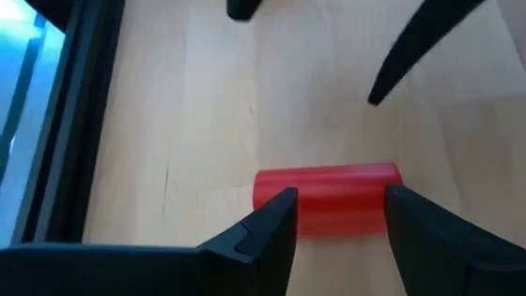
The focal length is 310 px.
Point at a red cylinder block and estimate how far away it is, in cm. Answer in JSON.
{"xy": [341, 190], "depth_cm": 12.1}
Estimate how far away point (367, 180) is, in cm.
12.1
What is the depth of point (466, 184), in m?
0.141
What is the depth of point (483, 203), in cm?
13.7
